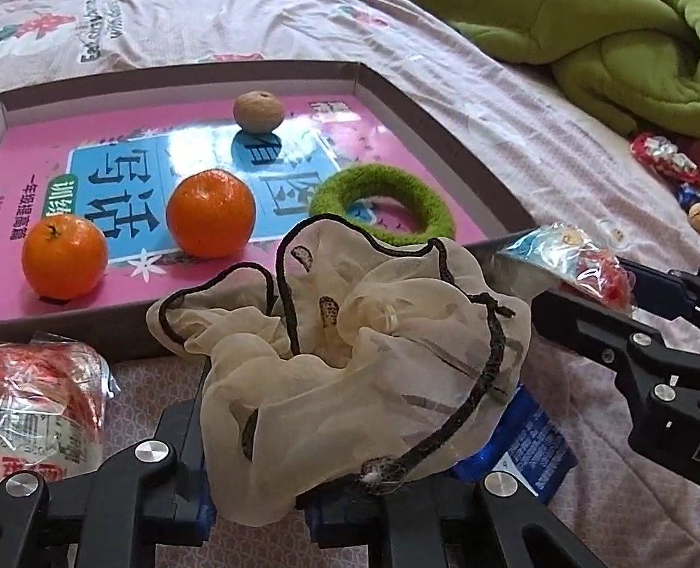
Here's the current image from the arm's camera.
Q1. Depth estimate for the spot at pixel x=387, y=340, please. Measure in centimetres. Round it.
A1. around 8 centimetres

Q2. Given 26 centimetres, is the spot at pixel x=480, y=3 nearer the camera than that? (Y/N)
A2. N

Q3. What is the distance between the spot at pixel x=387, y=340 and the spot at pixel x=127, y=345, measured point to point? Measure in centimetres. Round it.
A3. around 11 centimetres

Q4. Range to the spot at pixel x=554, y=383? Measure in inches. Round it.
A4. around 7 inches

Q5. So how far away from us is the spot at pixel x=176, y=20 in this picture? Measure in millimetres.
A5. around 407 millimetres

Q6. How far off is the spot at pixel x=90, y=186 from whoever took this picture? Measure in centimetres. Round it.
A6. around 20 centimetres

